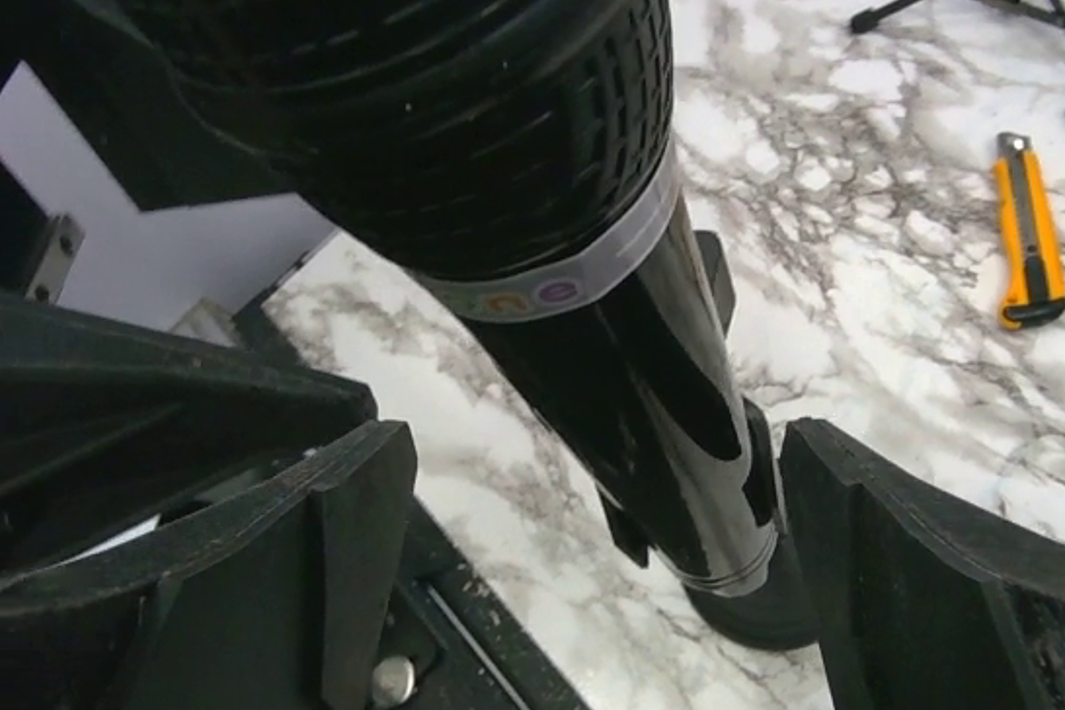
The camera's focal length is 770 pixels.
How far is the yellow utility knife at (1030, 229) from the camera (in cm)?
45.9
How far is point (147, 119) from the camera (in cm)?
20.7
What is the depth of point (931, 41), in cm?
58.2
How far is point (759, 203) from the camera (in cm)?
55.8
